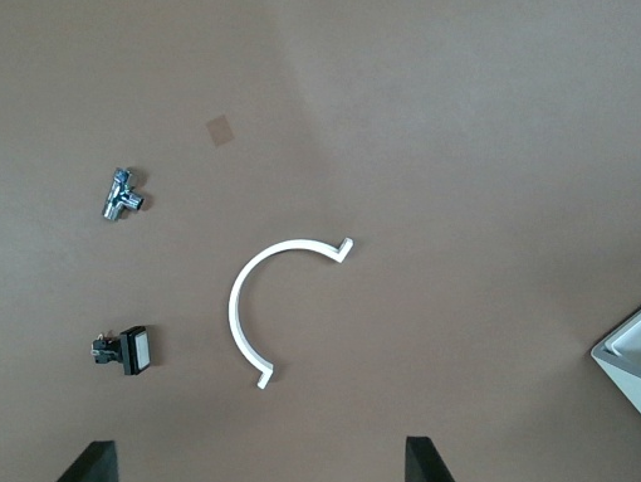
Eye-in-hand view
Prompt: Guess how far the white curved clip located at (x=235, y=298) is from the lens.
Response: That's 54.5 centimetres.

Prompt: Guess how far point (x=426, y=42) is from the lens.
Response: That's 55.1 centimetres.

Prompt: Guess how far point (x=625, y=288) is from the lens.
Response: That's 58.1 centimetres.

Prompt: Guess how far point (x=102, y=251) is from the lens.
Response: That's 54.8 centimetres.

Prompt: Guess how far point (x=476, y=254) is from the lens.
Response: That's 57.0 centimetres.

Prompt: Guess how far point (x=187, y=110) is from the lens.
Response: That's 54.3 centimetres.

